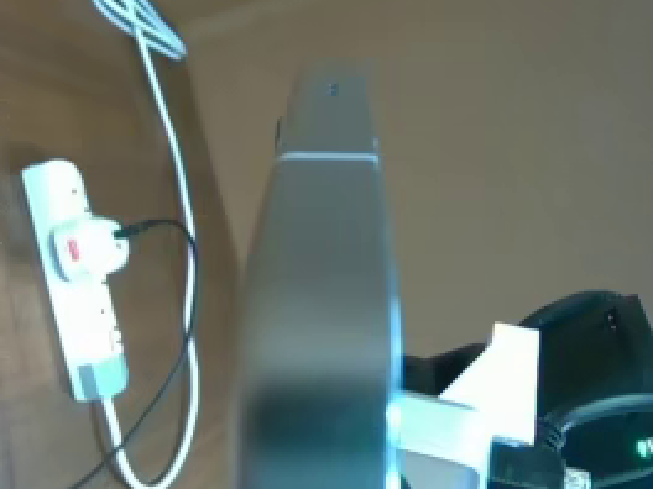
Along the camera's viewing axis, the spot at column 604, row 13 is 927 mm out.
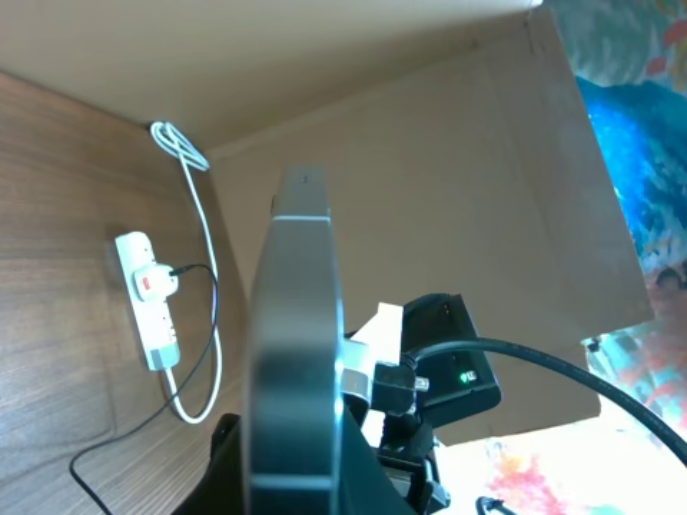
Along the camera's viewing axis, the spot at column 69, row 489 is 453 mm out.
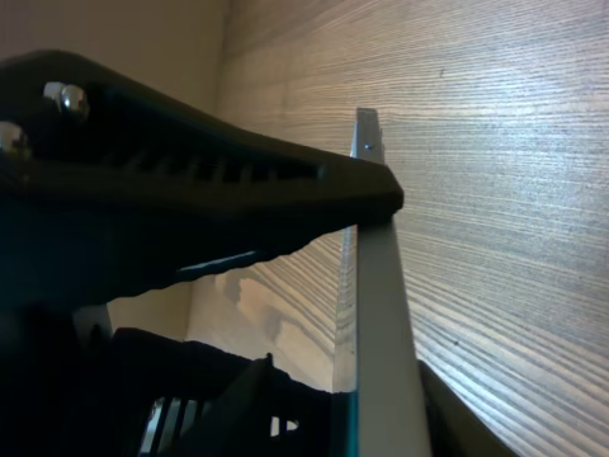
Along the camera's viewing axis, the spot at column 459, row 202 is 287 mm out.
